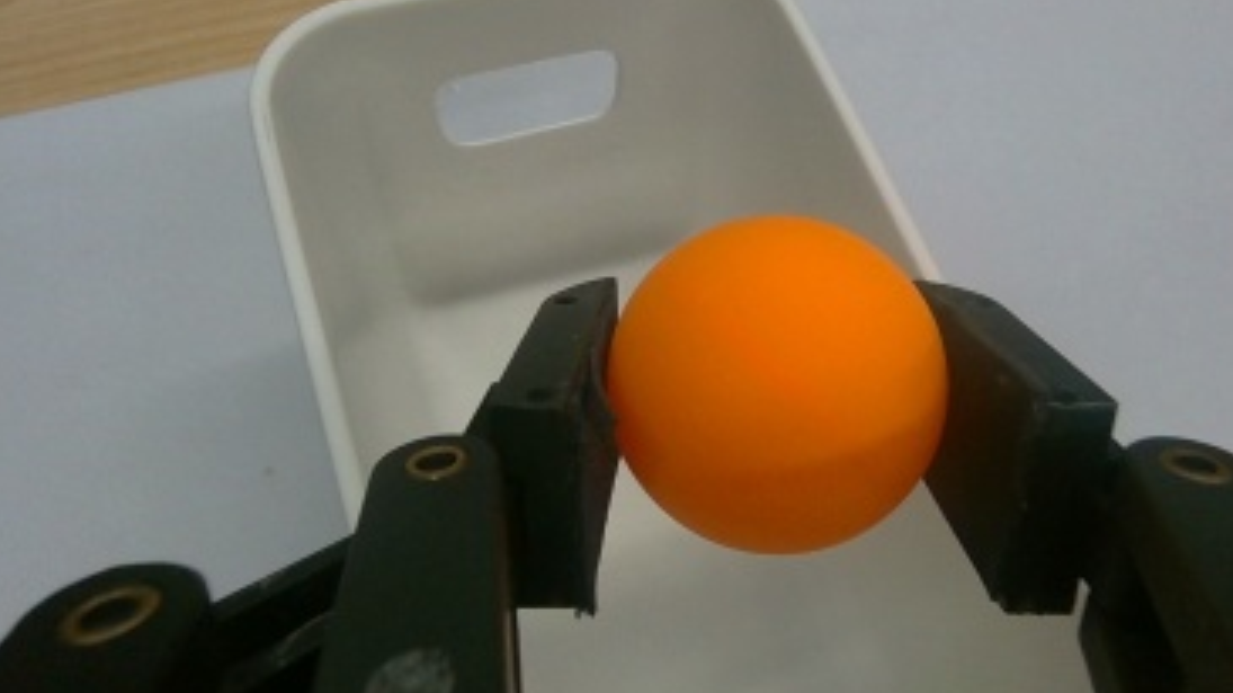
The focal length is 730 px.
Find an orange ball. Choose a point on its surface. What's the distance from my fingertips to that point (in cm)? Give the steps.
Where the fingertips would meet: at (755, 373), depth ≈ 11.2 cm
Orange ball: at (775, 349), depth ≈ 8.2 cm
Forward = object depth − fingertip depth = 8.2 − 11.2 = -3.0 cm
Right of the fingertips ≈ -0.1 cm
Down from the fingertips ≈ -0.4 cm
Total distance = √(forward² + right² + down²) = √((-3.0)² + (-0.1)² + (-0.4)²) = 3.0 cm
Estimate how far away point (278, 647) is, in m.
0.07
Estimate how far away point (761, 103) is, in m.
0.16
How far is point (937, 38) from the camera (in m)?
0.28
